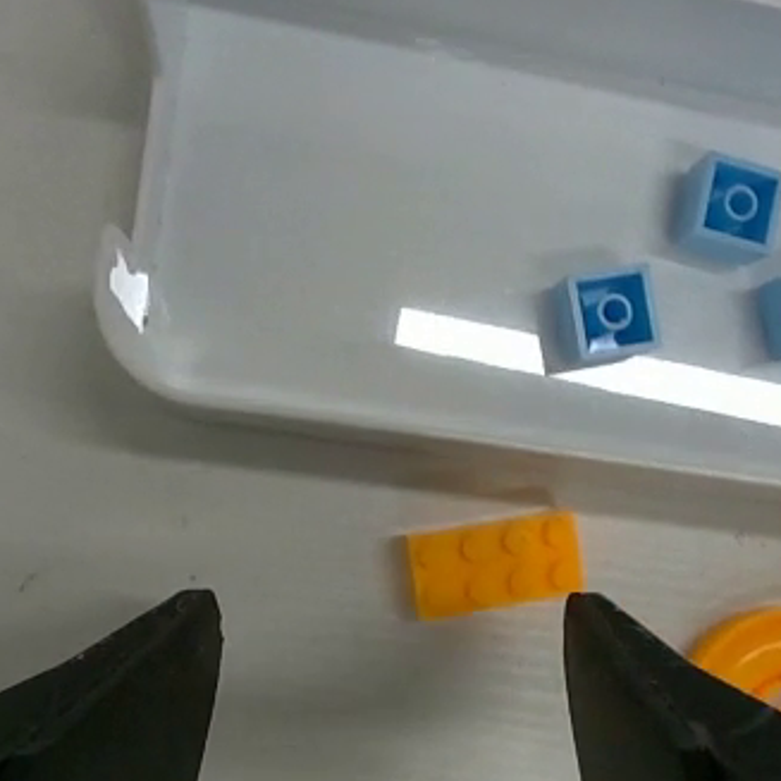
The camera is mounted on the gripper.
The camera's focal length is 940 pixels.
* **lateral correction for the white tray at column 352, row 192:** left
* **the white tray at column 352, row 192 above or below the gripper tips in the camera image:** above
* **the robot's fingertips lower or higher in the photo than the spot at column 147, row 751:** higher
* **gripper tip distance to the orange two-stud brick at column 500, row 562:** 30 millimeters
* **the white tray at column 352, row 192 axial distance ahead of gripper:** 73 millimeters
